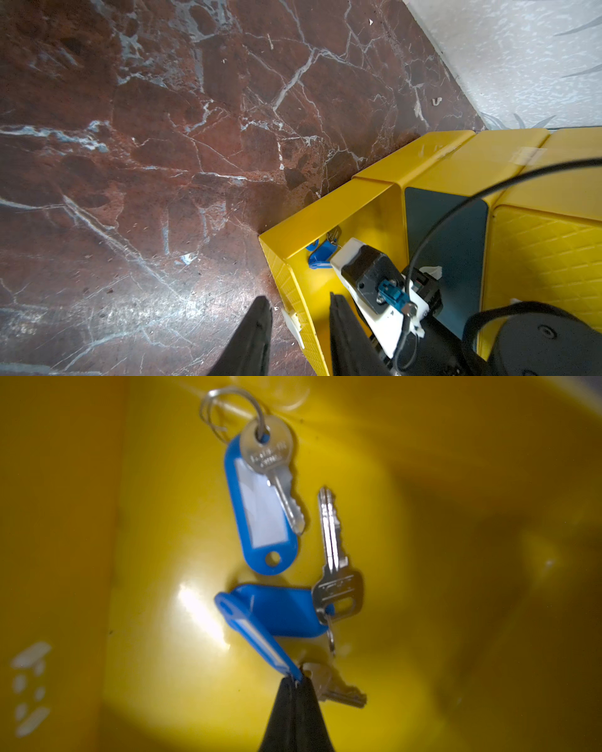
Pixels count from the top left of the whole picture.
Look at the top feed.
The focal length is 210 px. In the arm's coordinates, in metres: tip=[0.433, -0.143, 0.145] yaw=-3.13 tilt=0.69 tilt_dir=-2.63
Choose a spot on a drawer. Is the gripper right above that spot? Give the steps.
Drawer: pixel (293, 247)
Going straight down, the gripper lands at: (219, 225)
Offset right in the picture ≈ 0.047 m
Offset up in the picture ≈ -0.014 m
Picture right, in the arm's axes = (cos(yaw), sin(yaw)) = (cos(-3.13), sin(-3.13)) = (-1.000, -0.012)
Picture up, in the arm's axes = (-sin(yaw), cos(yaw)) = (0.012, -1.000)
Move = offset right * picture right + offset up * picture up = 0.047 * (-1.000, -0.012) + (-0.014) * (0.012, -1.000) = (-0.047, 0.013) m
New position = tip + move = (0.433, -0.143) + (-0.047, 0.013) = (0.386, -0.130) m
Length of the move = sqrt((-0.047)^2 + 0.013^2) = 0.049 m
Lined up (within 0.02 m)? 0.049 >= 0.02, so no
